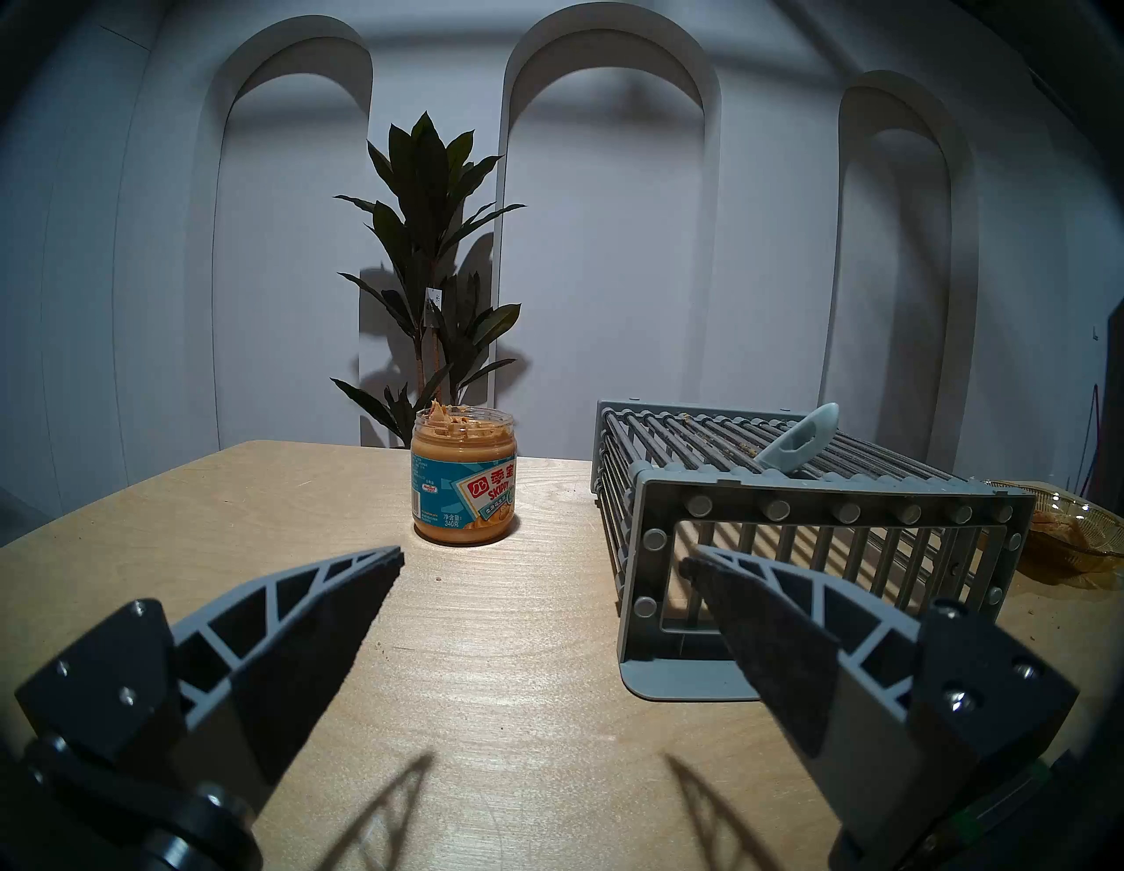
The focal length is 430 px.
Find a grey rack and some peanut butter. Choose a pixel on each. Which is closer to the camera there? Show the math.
Grey rack: at (880, 521), depth: about 17.1 cm
Peanut butter: at (462, 464), depth: about 27.6 cm
Comparison: 17.1 < 27.6
Answer: grey rack
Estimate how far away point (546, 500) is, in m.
0.382
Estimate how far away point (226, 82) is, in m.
1.398
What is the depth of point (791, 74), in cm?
135.2
